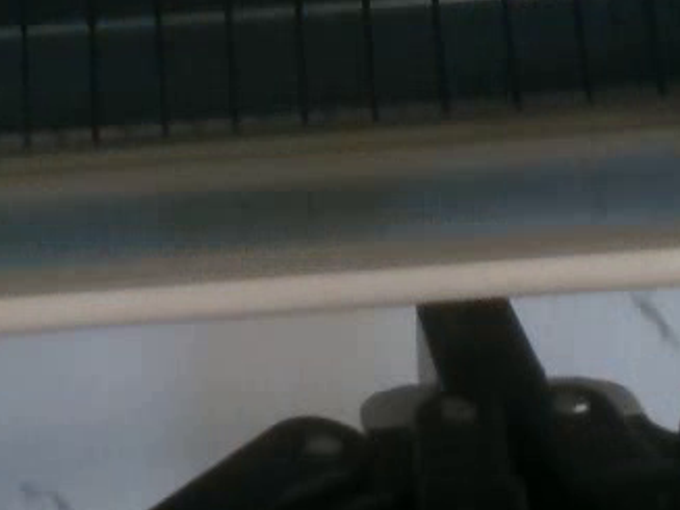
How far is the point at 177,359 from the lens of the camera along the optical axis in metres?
0.441

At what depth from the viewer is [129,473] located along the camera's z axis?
0.432 metres

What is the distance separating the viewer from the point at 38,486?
42.9 cm

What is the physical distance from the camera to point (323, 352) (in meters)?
0.445

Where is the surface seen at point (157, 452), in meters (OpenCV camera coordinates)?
(-0.063, 0.068, 0.434)

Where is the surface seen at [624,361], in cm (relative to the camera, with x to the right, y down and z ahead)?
(9.8, 3.6, 45.0)

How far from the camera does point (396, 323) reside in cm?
44.8

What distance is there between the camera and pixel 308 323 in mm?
447

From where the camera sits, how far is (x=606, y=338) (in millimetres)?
451

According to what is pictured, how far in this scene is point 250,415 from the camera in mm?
439

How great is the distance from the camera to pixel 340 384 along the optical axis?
443 mm

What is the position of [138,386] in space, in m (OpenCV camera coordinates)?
(-0.070, 0.046, 0.438)
